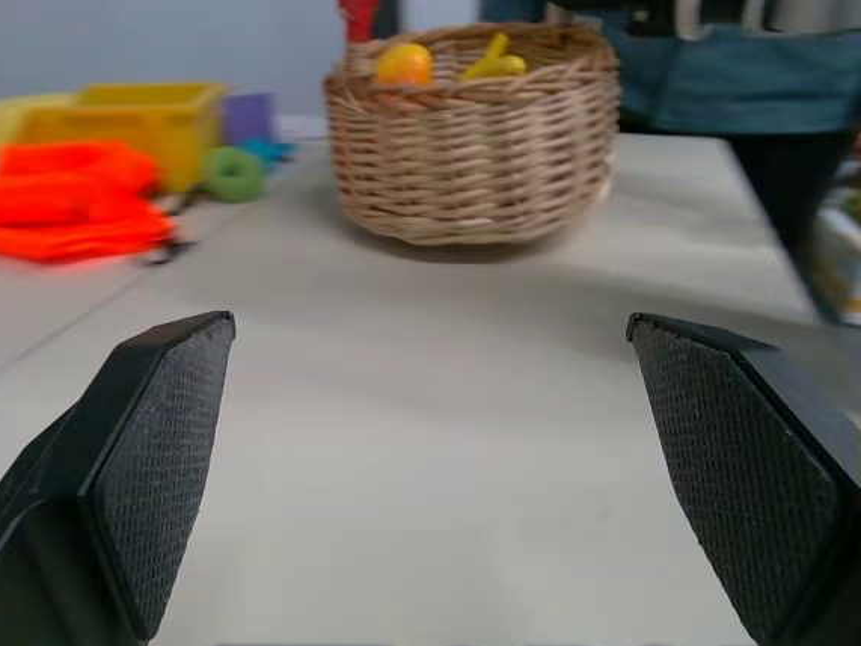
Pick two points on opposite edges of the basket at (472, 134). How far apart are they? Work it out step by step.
Real span ≈ 18.5 cm
Endpoints: (330, 133), (614, 135)
Span in pixels = sqrt((614 - 330)^2 + (135 - 133)^2) = 284 px
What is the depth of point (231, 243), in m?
0.425
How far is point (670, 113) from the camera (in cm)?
75.7
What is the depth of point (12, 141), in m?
0.482
